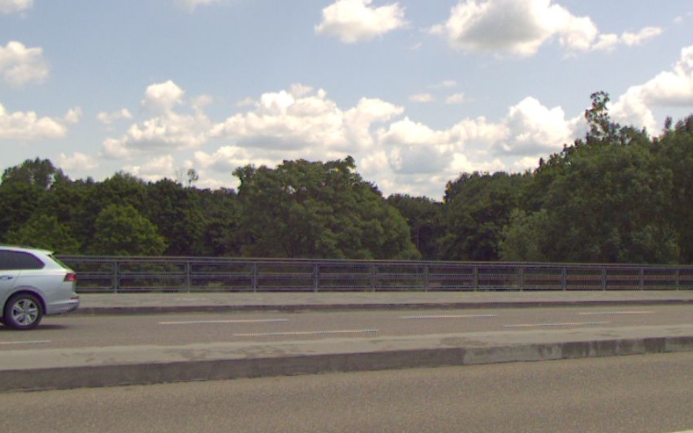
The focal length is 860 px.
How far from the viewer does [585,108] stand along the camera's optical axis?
64.7 m

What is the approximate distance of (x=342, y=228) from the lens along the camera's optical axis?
2864 inches

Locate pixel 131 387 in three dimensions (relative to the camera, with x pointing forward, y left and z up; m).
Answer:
(7.51, 1.90, -1.45)

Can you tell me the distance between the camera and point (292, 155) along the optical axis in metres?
76.8

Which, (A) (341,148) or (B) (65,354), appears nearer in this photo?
(B) (65,354)

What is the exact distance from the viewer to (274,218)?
73604 mm

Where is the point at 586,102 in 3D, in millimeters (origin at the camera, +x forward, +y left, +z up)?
(62798, -17037, 7780)

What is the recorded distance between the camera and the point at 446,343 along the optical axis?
1030 cm

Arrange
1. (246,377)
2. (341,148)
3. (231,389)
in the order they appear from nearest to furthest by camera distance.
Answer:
(231,389) → (246,377) → (341,148)

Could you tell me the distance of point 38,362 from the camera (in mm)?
7775

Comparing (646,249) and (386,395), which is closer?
(386,395)

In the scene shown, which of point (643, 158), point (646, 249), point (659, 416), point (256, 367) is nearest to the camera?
point (659, 416)

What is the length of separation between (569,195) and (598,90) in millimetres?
25964

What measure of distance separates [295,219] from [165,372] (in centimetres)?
6483

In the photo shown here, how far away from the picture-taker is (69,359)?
7948 mm

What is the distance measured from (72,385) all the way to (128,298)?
8.55 meters

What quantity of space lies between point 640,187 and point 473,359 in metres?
31.7

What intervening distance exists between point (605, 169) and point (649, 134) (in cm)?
600

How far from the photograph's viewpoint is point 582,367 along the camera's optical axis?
9.64 metres

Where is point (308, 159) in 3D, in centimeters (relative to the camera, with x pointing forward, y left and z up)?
(7753, 343, 489)

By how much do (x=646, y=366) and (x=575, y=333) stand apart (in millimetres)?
1632

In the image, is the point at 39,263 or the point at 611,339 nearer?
the point at 611,339

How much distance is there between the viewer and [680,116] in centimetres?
4191
